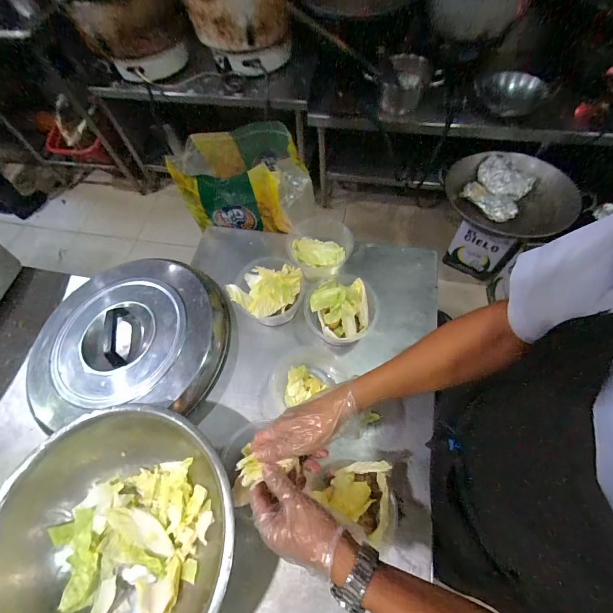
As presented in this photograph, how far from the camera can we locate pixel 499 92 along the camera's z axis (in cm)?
131.8

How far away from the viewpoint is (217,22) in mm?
1156

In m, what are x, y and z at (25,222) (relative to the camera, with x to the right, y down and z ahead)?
(-1.720, -0.513, 1.981)

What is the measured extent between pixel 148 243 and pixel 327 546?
177.9cm

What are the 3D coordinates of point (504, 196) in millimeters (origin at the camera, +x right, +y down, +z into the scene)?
(829, -462, 1353)

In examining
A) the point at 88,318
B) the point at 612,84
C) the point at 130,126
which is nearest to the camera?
the point at 88,318

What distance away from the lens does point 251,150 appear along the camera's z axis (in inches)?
31.48

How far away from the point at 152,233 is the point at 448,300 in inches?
62.26

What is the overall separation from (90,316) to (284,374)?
0.459 meters

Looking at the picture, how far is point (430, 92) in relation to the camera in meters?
1.233

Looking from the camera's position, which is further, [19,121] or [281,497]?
[19,121]

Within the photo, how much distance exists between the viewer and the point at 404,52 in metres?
1.169

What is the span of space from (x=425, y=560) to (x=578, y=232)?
0.528 metres

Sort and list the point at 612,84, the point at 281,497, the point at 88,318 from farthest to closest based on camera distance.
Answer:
the point at 612,84, the point at 88,318, the point at 281,497

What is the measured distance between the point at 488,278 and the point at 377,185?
2.352ft

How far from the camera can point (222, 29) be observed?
1177 mm

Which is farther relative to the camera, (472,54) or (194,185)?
(472,54)

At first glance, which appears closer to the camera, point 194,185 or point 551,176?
point 194,185

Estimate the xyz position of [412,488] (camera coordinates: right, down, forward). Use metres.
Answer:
(0.186, 0.320, 0.569)

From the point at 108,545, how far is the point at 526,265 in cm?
76.7

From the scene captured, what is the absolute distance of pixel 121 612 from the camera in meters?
0.499

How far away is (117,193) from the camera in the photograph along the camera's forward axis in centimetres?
197.7

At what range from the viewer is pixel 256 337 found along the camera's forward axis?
0.713 metres
